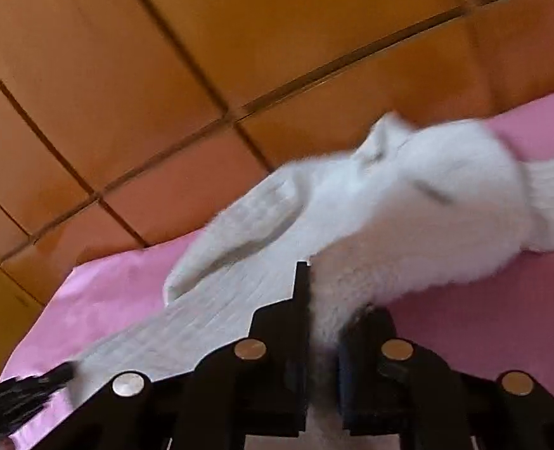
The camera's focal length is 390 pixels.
[request] Range to the spot at column 68, row 196? No need to be exact.
[reply] 81cm.
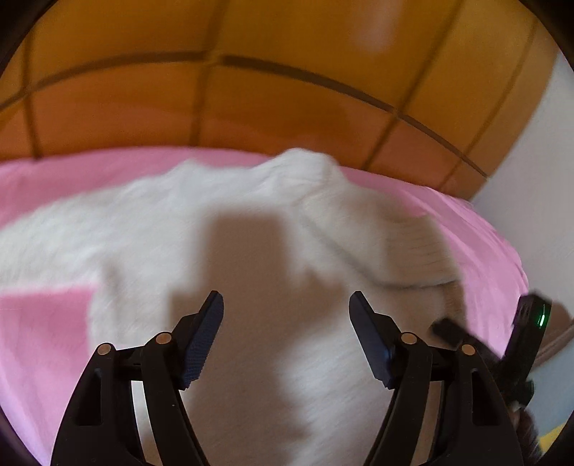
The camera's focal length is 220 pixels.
[request] Range to the spot at column 316, row 374? No need to be exact.
[reply] 16cm.
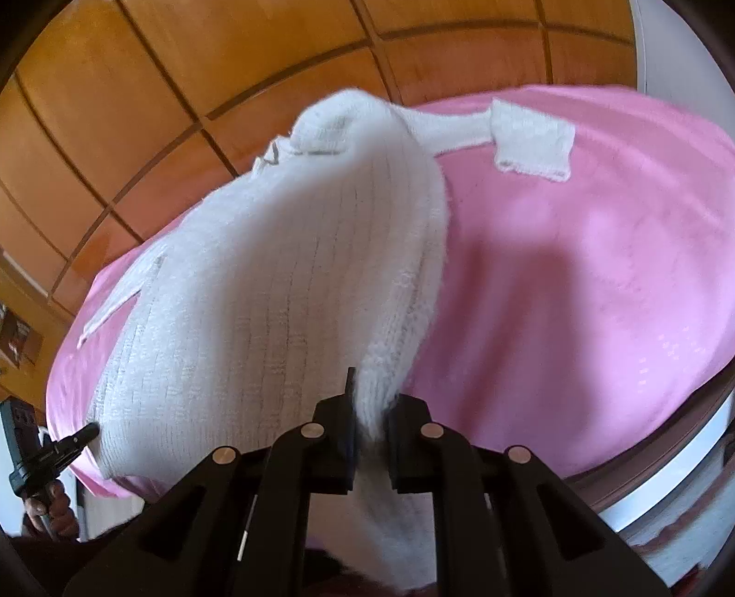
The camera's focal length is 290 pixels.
[request] Range to the spot at column 445, row 91? No need to be exact.
[reply] 48cm.
